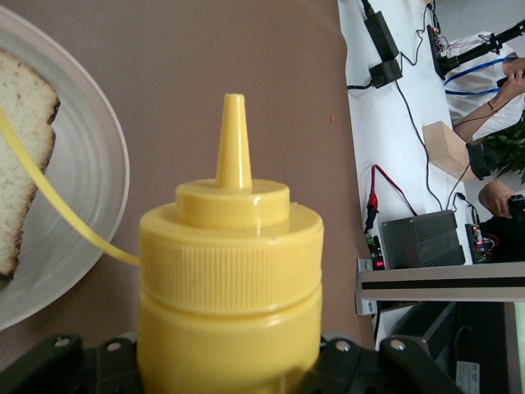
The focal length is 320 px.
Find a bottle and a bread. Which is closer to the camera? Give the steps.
Bottle: at (230, 271), depth ~ 7.8 cm
Bread: at (18, 167), depth ~ 19.0 cm
Comparison: 7.8 < 19.0
Closer to the camera: bottle
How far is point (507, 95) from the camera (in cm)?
122.0
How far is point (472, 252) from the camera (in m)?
0.906
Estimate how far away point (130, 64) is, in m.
0.275
